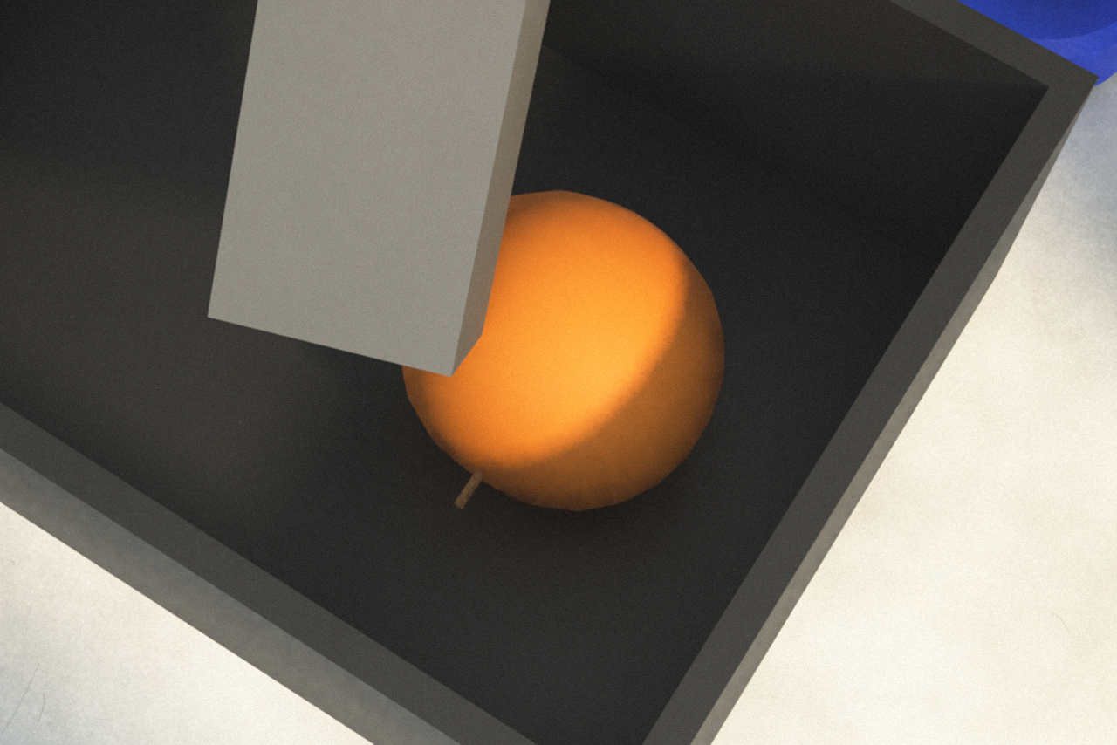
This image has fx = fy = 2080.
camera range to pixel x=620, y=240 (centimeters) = 49.6
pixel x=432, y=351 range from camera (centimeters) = 45.3
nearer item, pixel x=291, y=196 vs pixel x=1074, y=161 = pixel x=291, y=196
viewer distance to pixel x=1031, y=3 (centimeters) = 56.4
